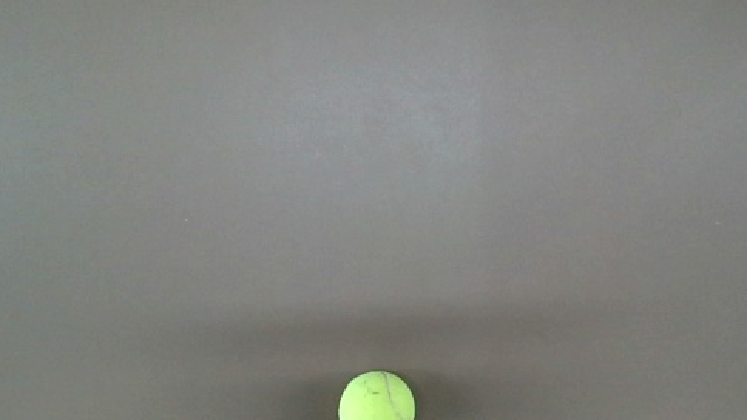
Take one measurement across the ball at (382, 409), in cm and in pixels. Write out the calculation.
Real span ≈ 6.6 cm
Edge pixels: (338, 409), (415, 409)
Span in pixels = 415 − 338 = 77 px
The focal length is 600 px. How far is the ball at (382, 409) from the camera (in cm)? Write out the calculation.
Depth = focal length × real span / span in pixels = 600 × 6.6 / 77 = 51.4 cm
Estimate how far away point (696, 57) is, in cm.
54.2
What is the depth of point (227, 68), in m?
0.533
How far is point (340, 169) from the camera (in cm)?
54.1
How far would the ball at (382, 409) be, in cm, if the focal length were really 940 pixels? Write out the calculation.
Depth = focal length × real span / span in pixels = 940 × 6.6 / 77 = 80.6 cm
